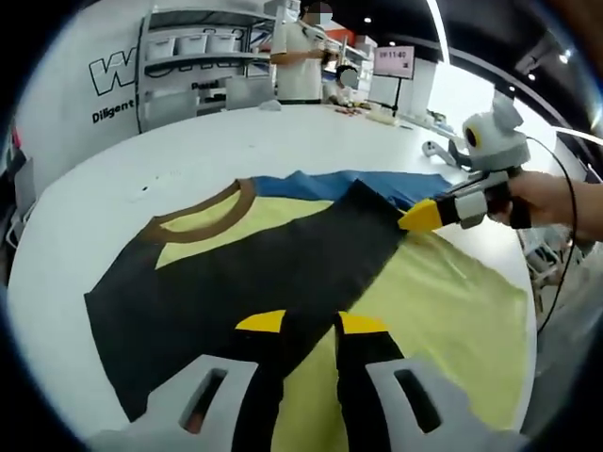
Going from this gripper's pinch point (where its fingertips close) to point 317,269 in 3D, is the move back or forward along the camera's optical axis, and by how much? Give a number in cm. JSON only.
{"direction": "forward", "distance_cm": 3.5}

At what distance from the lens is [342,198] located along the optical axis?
0.241 meters

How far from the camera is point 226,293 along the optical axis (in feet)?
0.431

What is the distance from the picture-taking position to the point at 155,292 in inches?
4.62

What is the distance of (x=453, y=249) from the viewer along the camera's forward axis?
20.0 cm

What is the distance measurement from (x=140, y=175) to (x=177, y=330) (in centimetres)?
31.6

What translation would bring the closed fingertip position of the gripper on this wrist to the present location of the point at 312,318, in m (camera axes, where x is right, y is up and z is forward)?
(0.007, -0.013, 0.001)

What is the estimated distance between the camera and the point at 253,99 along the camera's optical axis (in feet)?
5.877

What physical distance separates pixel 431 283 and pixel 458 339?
0.063 metres

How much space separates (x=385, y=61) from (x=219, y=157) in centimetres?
212.7

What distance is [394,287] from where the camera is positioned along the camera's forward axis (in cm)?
15.4

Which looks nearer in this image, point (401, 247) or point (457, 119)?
point (401, 247)

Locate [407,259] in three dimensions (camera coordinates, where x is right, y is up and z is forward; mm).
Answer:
(101, -34, 181)

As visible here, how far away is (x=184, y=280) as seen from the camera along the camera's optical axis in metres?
0.132

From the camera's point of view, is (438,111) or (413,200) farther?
(438,111)

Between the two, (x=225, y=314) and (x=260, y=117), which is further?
(x=260, y=117)

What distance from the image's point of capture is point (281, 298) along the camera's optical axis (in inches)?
5.33

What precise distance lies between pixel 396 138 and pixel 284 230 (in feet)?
2.160

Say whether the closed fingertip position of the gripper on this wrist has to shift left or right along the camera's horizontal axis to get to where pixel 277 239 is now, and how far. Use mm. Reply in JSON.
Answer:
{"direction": "left", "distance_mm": 24}

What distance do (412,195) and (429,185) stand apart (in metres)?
0.095

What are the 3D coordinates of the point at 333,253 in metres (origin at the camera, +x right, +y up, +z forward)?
(0.023, -0.025, 0.175)

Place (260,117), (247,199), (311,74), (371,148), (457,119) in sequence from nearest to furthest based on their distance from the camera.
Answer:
1. (247,199)
2. (371,148)
3. (260,117)
4. (311,74)
5. (457,119)

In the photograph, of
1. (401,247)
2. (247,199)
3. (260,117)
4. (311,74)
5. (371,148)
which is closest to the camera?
(401,247)

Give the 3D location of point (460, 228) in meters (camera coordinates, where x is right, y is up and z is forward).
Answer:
(0.236, -0.004, 0.241)

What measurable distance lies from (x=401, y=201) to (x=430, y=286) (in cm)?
12.1

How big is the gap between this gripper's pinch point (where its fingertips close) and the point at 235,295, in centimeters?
4.9

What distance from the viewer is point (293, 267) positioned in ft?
0.518
